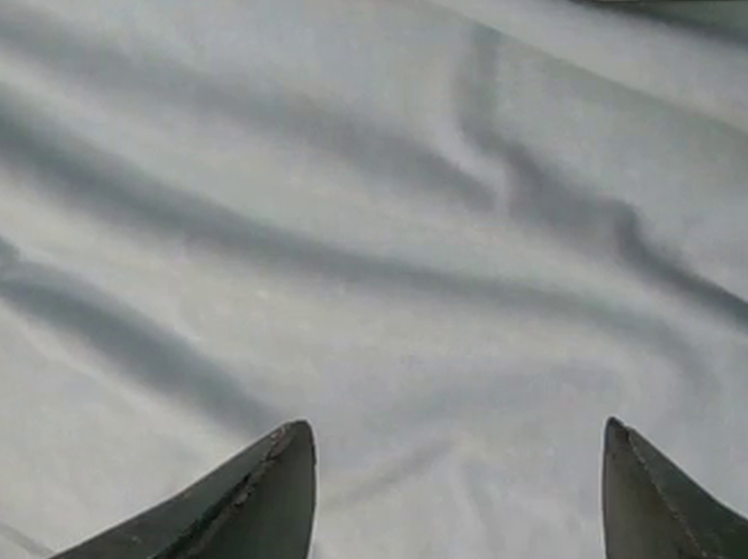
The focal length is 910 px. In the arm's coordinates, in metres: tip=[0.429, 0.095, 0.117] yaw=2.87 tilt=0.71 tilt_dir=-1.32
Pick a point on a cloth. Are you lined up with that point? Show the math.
Cloth: pixel (450, 124)
Going straight down, the gripper lands at: (620, 304)
Error right in the picture ≈ -0.048 m
Error up in the picture ≈ 0.046 m
Picture right, in the arm's axes = (cos(yaw), sin(yaw)) = (cos(2.87), sin(2.87)) = (-0.963, 0.268)
Picture up, in the arm's axes = (-sin(yaw), cos(yaw)) = (-0.268, -0.963)
Move = error right × picture right + error up × picture up = -0.048 × (-0.963, 0.268) + 0.046 × (-0.268, -0.963) = (0.034, -0.057) m
Target = tip + move = (0.429, 0.095) + (0.034, -0.057) = (0.463, 0.038) m
Distance to move = √(0.034² + (-0.057)²) = 0.066 m
Lined up (within 0.02 m)? 0.066 ≥ 0.02, so no
